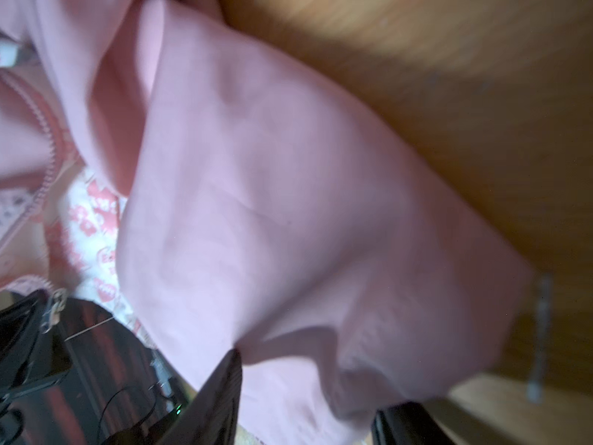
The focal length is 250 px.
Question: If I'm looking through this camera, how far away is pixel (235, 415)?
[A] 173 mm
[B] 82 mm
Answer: B

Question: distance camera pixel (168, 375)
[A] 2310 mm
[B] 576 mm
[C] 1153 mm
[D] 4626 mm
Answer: B

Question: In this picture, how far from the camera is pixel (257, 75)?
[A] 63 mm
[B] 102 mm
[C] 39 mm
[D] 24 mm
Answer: A

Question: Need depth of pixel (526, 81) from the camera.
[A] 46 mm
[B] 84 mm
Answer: A

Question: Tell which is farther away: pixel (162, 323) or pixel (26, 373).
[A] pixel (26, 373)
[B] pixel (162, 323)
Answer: A

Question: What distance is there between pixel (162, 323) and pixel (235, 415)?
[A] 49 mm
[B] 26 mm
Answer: A

